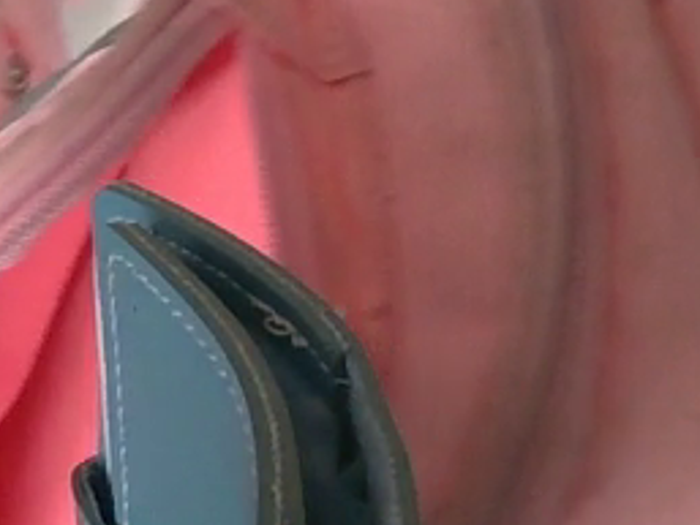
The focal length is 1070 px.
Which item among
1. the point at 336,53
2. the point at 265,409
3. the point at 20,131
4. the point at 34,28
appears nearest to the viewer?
the point at 265,409

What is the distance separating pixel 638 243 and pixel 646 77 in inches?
1.17

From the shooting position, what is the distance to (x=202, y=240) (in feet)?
0.36

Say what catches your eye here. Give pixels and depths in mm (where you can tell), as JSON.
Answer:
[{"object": "blue case", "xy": [251, 490]}, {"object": "backpack", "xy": [657, 243], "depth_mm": 182}]

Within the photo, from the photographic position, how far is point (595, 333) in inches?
6.94

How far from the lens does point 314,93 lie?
0.629ft

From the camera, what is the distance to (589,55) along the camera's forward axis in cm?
18.6

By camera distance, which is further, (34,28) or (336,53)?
(34,28)

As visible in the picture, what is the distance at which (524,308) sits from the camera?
17.3cm

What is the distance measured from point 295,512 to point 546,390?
102mm

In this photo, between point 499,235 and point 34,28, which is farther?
point 34,28

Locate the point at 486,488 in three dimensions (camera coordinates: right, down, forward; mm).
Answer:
(22, 36, 170)

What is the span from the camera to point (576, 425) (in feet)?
0.57

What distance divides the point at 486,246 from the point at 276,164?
0.04 m

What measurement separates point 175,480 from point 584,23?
4.53 inches

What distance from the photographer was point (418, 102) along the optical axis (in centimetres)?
18.8

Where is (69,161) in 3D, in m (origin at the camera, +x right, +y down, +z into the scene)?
(-0.044, -0.016, 0.168)

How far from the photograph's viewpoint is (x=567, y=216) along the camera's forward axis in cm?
17.6
